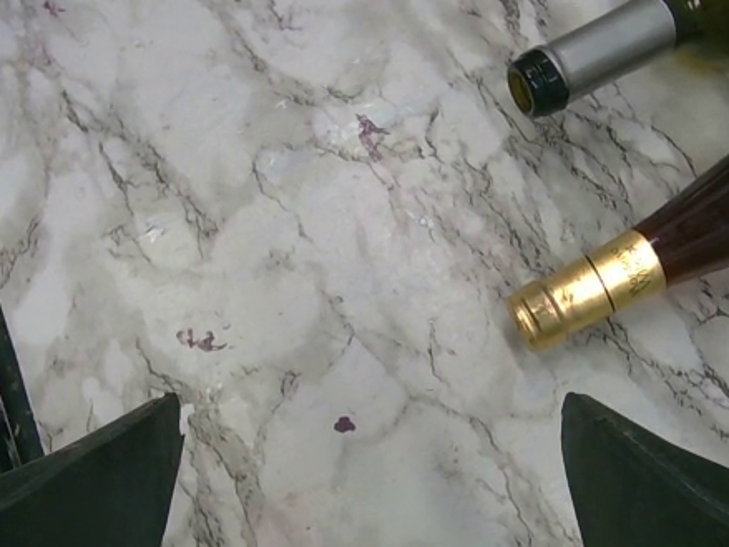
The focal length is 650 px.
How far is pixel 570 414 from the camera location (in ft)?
0.444

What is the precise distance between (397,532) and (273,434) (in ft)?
0.240

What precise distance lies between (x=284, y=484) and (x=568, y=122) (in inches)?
8.90

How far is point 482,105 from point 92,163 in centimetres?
20.8

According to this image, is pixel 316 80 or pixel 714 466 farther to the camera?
pixel 316 80

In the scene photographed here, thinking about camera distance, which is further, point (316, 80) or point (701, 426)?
point (316, 80)

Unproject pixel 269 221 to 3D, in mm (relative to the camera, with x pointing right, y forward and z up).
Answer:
(-48, 335, 25)

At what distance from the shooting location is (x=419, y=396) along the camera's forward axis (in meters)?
0.300

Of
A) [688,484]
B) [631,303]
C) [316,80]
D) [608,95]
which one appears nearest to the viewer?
[688,484]

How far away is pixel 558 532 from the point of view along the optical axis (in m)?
0.275

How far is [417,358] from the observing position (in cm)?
30.5

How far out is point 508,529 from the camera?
278mm

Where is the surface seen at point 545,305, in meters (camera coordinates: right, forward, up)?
(0.076, 0.271, -0.013)

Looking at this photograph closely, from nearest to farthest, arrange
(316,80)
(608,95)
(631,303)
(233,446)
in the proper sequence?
1. (631,303)
2. (233,446)
3. (608,95)
4. (316,80)

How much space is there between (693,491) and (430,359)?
0.221m

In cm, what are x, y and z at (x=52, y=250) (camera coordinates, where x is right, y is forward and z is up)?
(-16.2, 34.5, 1.2)

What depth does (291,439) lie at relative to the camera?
301 millimetres

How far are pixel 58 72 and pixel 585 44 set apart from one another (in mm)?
281

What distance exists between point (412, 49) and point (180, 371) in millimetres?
206

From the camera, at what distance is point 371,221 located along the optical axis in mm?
329

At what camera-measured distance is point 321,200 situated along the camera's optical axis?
33.5 cm

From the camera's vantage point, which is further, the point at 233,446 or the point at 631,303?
the point at 233,446

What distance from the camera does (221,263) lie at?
0.332m
